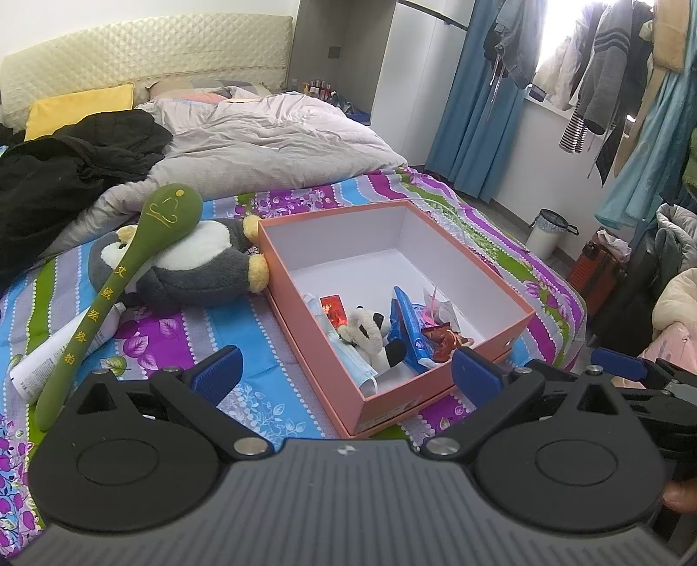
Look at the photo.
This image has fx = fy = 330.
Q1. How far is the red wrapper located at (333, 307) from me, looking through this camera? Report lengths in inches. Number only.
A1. 20.2

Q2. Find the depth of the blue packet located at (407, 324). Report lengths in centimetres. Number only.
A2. 45.3

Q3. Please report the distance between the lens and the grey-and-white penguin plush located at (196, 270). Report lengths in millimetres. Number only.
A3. 430

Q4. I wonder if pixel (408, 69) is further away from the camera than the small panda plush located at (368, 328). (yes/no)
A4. yes

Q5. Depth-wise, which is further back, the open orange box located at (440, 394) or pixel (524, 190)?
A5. pixel (524, 190)

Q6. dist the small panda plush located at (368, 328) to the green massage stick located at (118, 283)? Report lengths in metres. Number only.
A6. 0.362

